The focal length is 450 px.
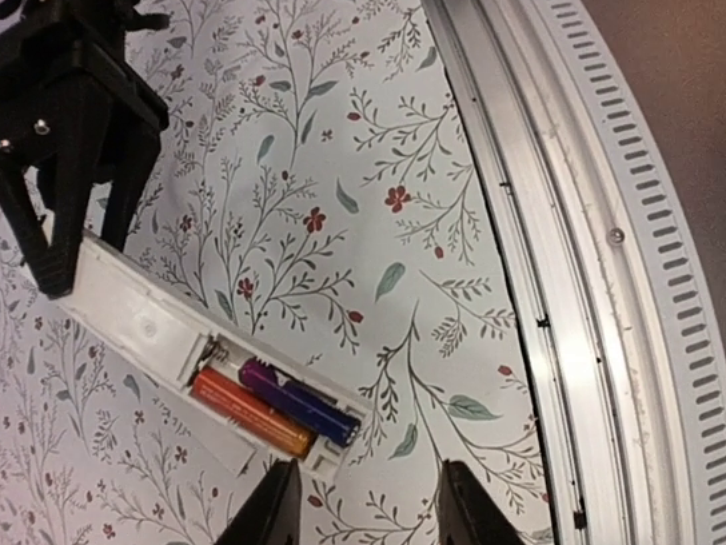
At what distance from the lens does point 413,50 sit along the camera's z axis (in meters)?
0.34

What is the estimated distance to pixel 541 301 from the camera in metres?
0.27

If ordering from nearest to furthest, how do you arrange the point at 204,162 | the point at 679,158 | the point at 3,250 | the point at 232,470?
the point at 679,158 < the point at 232,470 < the point at 204,162 < the point at 3,250

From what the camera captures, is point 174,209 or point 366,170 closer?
point 366,170

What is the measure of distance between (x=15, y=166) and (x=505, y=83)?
12.19 inches

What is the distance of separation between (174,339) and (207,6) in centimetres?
44.8

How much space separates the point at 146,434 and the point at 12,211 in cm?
26.0

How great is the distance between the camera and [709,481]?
0.21m

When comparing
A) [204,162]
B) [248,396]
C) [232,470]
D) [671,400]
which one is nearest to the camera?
[248,396]

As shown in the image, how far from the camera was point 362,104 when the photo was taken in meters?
0.34

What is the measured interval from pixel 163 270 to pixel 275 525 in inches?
13.24

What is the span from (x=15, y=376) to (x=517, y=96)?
58.9 centimetres

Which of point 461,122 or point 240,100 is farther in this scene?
point 240,100

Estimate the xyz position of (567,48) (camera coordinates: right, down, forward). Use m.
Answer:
(0.156, -0.168, 0.292)

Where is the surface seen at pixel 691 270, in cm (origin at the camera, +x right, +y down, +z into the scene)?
(20.9, 0.1, 23.8)

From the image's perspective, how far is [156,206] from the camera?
38.6 centimetres

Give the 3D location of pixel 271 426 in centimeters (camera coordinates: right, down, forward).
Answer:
(-2.9, 4.9, 13.7)

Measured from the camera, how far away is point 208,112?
38.9cm

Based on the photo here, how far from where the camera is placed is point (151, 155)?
0.621 feet

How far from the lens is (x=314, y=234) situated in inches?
12.90

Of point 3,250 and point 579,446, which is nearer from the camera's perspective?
point 579,446

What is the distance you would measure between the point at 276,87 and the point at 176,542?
1.307 ft

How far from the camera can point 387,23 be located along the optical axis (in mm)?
348
